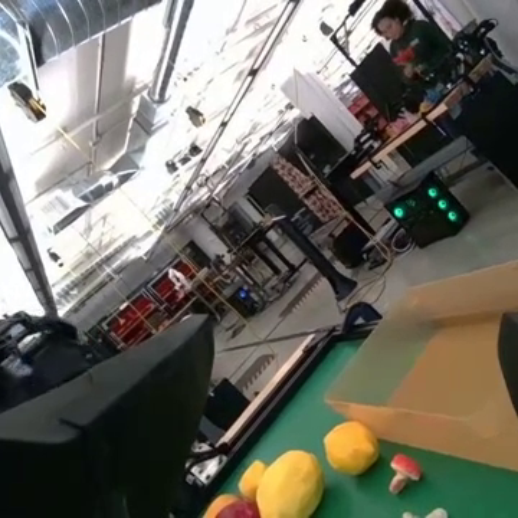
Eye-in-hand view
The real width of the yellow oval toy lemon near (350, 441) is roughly 5.2 cm.
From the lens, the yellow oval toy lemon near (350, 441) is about 48.1 cm away.
